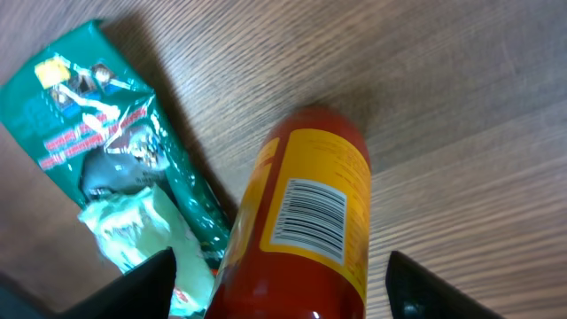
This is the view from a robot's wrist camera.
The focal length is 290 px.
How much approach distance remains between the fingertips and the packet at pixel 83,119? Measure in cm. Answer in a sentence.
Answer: Moving straight along its axis, the tool tip reaches the level of the packet at pixel 83,119 after 11.4 cm.
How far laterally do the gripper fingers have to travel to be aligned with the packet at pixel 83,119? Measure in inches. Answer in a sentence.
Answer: To line the gripper up with the packet at pixel 83,119, it needs to move 5.3 in left.
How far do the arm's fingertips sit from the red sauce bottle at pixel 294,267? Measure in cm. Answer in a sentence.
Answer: The red sauce bottle at pixel 294,267 is located 1.8 cm from the end effector's fingertips.
